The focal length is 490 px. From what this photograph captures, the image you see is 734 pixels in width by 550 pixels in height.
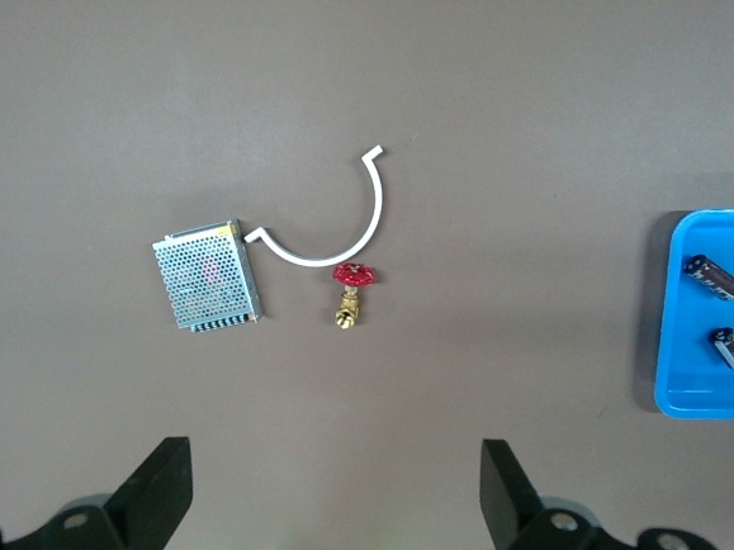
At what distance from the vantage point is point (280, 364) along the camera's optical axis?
0.651 meters

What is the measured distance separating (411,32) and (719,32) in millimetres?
352

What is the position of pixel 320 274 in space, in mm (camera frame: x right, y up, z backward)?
(-60, 1, -627)

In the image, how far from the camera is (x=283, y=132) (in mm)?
597

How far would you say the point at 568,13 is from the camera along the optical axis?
564 millimetres

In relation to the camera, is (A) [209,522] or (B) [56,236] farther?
(A) [209,522]

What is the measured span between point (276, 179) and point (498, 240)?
285mm

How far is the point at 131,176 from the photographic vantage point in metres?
0.612

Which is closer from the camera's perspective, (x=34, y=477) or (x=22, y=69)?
(x=22, y=69)

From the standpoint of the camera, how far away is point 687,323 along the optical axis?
62.4 centimetres

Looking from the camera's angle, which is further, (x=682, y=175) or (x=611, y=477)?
(x=611, y=477)

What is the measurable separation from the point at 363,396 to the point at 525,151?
373mm

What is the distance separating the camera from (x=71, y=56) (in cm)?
58.8

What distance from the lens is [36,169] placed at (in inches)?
24.15

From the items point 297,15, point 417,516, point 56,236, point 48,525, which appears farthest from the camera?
point 417,516

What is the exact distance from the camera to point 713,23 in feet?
1.841

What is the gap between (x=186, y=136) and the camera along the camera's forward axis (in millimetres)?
601

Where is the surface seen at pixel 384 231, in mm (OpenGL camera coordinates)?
(22, 54, -615)

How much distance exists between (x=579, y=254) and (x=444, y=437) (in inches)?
11.79

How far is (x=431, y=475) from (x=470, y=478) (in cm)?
5.4

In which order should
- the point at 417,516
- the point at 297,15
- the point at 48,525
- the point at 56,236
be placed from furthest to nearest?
the point at 417,516 → the point at 56,236 → the point at 297,15 → the point at 48,525

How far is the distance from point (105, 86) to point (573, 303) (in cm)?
63.9

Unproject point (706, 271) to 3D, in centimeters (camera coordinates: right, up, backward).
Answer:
(40.7, 0.4, -58.4)
